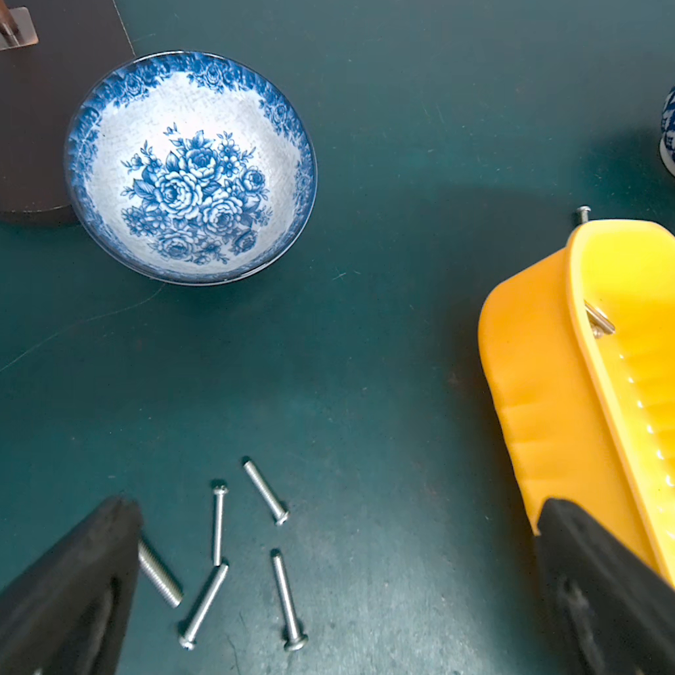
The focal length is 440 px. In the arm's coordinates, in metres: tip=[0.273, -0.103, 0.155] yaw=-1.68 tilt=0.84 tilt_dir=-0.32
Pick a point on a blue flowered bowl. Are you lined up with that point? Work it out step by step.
Blue flowered bowl: at (190, 166)
Going straight down, the gripper lands at: (277, 479)
Gap right in the picture ≈ -0.059 m
Gap up in the picture ≈ 0.158 m
Picture right, in the arm's axes = (cos(yaw), sin(yaw)) = (cos(-1.68), sin(-1.68)) = (-0.109, -0.994)
Picture up, in the arm's axes = (-sin(yaw), cos(yaw)) = (0.994, -0.109)
Move = gap right × picture right + gap up × picture up = -0.059 × (-0.109, -0.994) + 0.158 × (0.994, -0.109) = (0.163, 0.041) m
New position = tip + move = (0.273, -0.103) + (0.163, 0.041) = (0.436, -0.062) m
Length of the move = √(0.163² + 0.041²) = 0.168 m
Lined up (within 0.02 m)? 0.168 ≥ 0.02, so no
